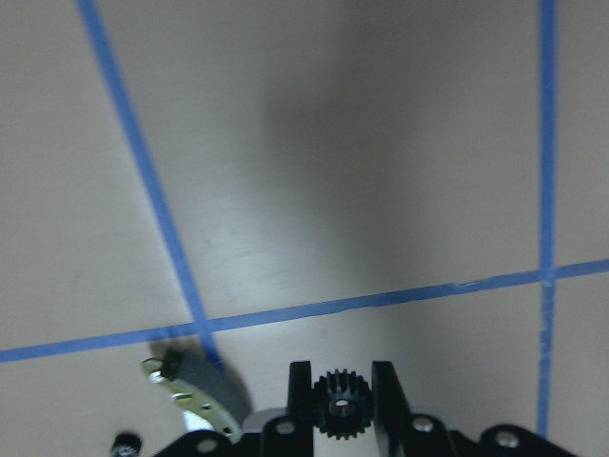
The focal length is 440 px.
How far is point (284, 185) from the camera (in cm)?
26.7
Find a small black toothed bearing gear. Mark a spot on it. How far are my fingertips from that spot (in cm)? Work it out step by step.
Where the fingertips would meet: at (341, 388), depth ~ 16.0 cm
Small black toothed bearing gear: at (341, 392), depth ~ 15.1 cm
Forward = object depth - fingertip depth = 15.1 - 16.0 = -0.9 cm
Right of the fingertips ~ -0.1 cm
Down from the fingertips ~ -0.2 cm
Total distance = sqrt(forward**2 + right**2 + down**2) = sqrt((-0.9)**2 + (-0.1)**2 + (-0.2)**2) = 0.9 cm
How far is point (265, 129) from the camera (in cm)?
25.3
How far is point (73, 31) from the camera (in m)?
0.229
